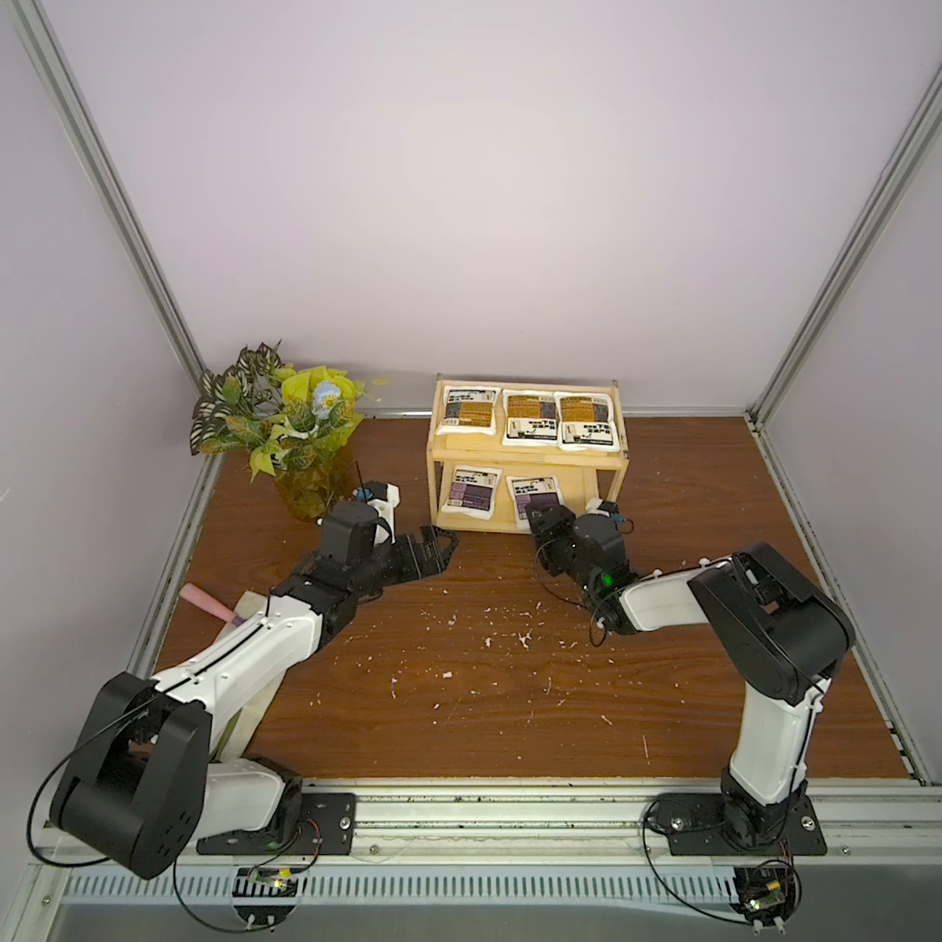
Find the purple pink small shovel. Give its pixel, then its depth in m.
(206, 601), 0.946 m
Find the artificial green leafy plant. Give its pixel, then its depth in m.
(257, 405), 1.019 m
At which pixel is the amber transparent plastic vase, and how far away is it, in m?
(310, 481), 1.079 m
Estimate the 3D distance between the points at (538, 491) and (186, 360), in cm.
73.8
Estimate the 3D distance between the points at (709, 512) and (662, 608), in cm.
48.8
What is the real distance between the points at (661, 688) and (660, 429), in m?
0.58
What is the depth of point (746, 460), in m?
1.17
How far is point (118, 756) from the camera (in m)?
0.46
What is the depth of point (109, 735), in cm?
43.2
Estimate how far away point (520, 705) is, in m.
0.86
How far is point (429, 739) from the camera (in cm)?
82.5
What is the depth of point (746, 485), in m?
1.13
